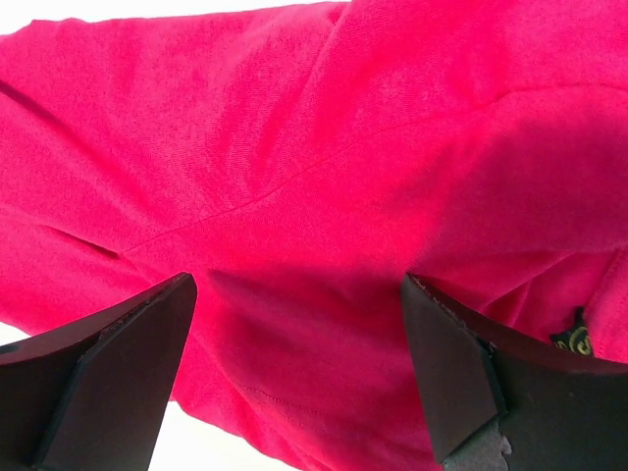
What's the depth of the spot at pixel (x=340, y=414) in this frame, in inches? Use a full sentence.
Along the camera's viewing axis, the spot at pixel (x=340, y=414) is 6.6 inches out.
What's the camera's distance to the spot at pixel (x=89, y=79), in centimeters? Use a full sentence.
In camera coordinates, the spot at pixel (x=89, y=79) has a depth of 17.6 centimeters.
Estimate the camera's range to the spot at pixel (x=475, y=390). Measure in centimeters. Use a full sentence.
The spot at pixel (x=475, y=390) appears at a camera distance of 8.4 centimeters.
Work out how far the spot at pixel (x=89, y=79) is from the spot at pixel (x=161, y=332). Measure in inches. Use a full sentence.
The spot at pixel (x=89, y=79) and the spot at pixel (x=161, y=332) are 5.2 inches apart.
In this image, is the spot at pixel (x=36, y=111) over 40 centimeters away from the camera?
Nope.
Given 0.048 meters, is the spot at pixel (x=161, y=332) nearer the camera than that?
Nope.
